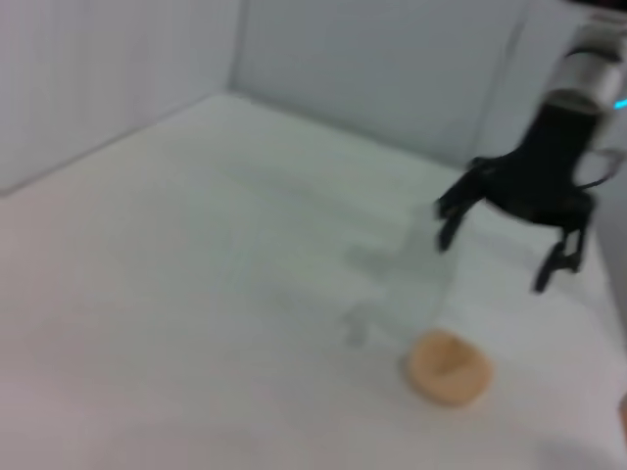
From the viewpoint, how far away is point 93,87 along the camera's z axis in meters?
0.615

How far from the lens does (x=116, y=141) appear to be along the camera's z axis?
69.3 cm

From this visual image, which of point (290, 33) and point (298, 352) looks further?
point (290, 33)

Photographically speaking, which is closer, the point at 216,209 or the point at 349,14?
the point at 216,209

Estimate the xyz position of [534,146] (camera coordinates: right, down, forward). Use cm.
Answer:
(18.4, -7.4, 48.6)

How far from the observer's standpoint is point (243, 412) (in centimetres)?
40.3

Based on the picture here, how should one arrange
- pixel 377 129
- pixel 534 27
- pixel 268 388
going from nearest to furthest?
pixel 268 388, pixel 534 27, pixel 377 129

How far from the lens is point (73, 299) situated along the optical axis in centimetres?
45.2

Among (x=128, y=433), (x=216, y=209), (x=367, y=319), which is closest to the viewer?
(x=128, y=433)

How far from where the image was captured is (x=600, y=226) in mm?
927

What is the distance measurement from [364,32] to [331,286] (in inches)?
18.99

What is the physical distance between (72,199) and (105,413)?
0.857 feet

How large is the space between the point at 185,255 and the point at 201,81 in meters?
0.399

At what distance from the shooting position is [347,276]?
22.72 inches

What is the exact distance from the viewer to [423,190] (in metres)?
0.807

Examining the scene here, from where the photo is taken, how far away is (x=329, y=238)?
0.632 meters

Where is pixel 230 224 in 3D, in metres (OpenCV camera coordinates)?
(-0.077, -0.013, 0.603)

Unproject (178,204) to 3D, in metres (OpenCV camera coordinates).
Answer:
(-0.131, -0.034, 0.610)

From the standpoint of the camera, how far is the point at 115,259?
0.506 metres

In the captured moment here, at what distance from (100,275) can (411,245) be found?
0.339m

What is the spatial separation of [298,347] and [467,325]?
0.593 feet

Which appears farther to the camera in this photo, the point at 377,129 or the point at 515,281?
the point at 377,129

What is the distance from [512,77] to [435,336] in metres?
0.508
